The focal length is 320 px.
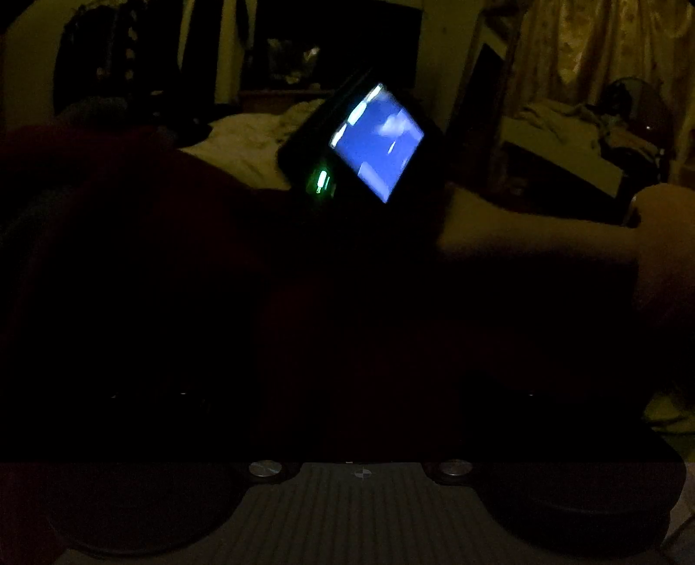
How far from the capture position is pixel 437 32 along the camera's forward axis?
1.784m

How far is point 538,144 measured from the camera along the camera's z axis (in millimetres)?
935

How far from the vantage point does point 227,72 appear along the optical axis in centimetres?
145.1

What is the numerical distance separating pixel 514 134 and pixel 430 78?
4.481 feet

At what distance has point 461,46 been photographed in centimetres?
169.4

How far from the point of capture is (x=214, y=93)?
1.506 meters

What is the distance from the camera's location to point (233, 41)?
4.499 ft

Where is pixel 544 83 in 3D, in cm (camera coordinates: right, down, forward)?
(98.3, -111.0, 122.7)

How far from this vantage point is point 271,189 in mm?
457

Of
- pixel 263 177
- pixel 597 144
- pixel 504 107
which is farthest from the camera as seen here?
pixel 504 107

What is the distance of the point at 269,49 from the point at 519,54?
147.3 cm

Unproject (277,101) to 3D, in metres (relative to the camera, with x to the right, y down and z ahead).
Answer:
(-0.467, -1.128, 1.617)

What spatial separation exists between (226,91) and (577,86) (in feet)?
6.126

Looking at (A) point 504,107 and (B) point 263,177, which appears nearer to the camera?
(B) point 263,177

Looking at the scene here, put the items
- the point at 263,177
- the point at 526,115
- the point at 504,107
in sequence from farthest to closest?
1. the point at 504,107
2. the point at 526,115
3. the point at 263,177

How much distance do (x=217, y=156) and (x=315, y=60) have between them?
164.4cm

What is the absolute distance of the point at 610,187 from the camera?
0.699 meters

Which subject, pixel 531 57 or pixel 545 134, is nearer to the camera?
pixel 545 134

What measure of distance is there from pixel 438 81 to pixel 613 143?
5.323ft

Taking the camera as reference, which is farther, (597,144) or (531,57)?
(531,57)

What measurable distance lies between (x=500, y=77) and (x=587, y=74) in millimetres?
722

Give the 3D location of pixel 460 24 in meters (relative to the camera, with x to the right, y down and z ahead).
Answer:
(0.729, -1.919, 1.631)

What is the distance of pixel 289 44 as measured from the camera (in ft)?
4.833
